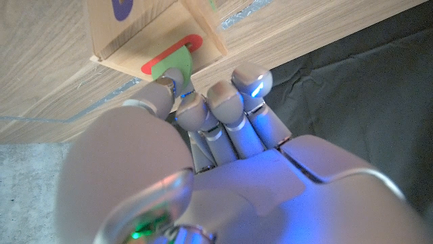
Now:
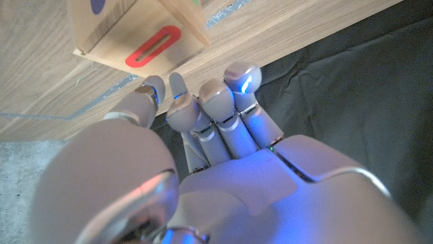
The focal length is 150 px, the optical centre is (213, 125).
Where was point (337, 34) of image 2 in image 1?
[340, 41]
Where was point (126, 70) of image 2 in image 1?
[136, 78]
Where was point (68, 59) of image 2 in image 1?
[71, 64]
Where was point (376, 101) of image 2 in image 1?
[378, 108]
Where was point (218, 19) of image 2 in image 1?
[226, 25]
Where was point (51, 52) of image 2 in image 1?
[54, 56]
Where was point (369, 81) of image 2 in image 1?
[371, 89]
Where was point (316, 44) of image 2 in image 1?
[319, 50]
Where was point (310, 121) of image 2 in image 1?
[313, 127]
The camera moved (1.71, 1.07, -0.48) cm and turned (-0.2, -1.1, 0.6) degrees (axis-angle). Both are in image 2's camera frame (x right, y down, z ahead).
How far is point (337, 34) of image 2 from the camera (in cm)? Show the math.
Same point in image 1: (340, 41)
Lens distortion: small, but non-square pixels can throw off triangulation
Depth by eye ≈ 41.2 cm
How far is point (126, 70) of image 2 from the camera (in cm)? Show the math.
Same point in image 1: (136, 78)
Lens distortion: small
Without the rotation = (136, 78) rotated by (0.2, 1.1, -0.6) degrees = (139, 79)
Shift in x = 139 - 126 = 13 px
Pixels from centre = 139 - 213 = -74 px
Depth = (focal length · move right - pixels from centre · move ahead) / shift = (150 · 1.71 - (-74) · (-0.48)) / 13 = (256.5 - 35.52) / 13 = 220.98 / 13 = 17.0 cm
